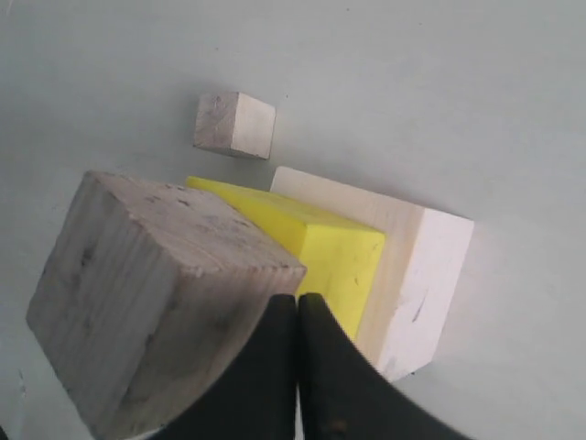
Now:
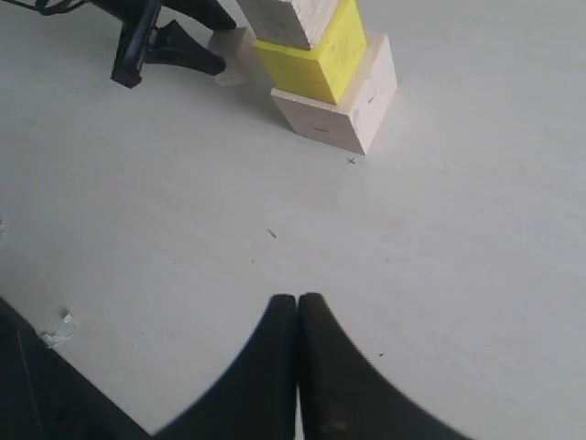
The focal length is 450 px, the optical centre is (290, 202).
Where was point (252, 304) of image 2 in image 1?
out of view
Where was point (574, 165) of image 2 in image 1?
out of view
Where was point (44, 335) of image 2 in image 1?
out of view
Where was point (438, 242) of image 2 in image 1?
out of view
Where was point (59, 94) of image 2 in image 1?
[46, 213]
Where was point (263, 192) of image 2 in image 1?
hidden
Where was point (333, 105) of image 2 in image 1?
hidden
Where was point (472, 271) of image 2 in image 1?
out of view
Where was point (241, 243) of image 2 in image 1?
out of view
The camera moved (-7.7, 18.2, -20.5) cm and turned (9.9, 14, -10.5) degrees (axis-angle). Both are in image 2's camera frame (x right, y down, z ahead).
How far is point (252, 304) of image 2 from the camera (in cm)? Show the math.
In image 1: out of view, so can't triangulate
Estimated depth ≈ 43.3 cm
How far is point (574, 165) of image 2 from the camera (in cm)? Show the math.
In image 1: out of view, so can't triangulate
Estimated depth ≈ 37.5 cm
